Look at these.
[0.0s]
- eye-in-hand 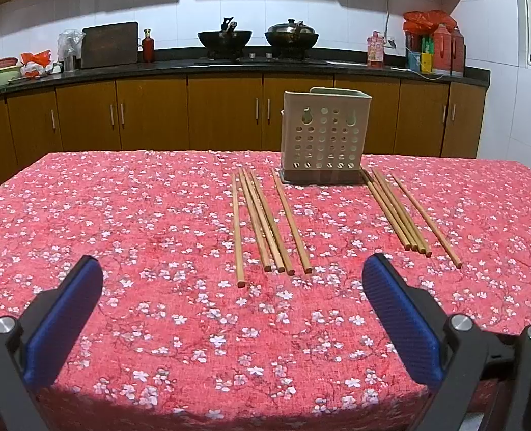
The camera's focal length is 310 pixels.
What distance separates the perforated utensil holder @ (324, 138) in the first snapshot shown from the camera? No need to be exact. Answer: roughly 45 centimeters
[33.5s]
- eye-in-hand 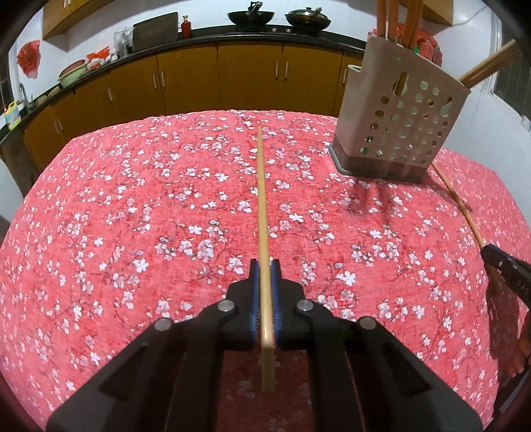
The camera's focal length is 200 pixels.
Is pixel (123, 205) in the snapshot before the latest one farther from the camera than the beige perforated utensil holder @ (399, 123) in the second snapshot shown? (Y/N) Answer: Y
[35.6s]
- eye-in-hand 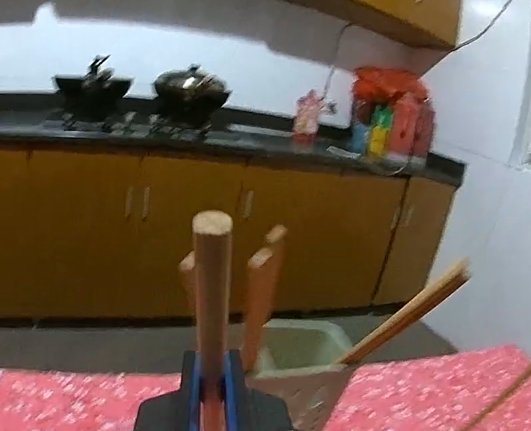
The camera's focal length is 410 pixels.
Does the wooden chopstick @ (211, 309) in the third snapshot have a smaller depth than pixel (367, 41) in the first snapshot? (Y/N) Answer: Y
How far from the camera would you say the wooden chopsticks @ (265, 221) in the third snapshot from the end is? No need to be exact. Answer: roughly 37 centimeters
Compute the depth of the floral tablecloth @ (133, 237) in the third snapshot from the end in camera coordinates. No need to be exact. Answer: roughly 34 centimeters
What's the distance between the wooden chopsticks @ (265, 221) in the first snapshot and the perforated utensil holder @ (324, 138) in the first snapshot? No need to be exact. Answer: roughly 17 centimeters
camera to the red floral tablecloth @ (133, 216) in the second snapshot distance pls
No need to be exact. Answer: roughly 15 centimeters
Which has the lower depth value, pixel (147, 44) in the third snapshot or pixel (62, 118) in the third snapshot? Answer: pixel (62, 118) in the third snapshot
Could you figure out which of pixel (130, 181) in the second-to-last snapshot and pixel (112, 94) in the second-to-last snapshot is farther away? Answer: pixel (112, 94) in the second-to-last snapshot
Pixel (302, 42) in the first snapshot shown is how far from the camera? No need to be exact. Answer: roughly 157 centimeters
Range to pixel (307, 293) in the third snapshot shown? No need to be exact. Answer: roughly 179 centimeters
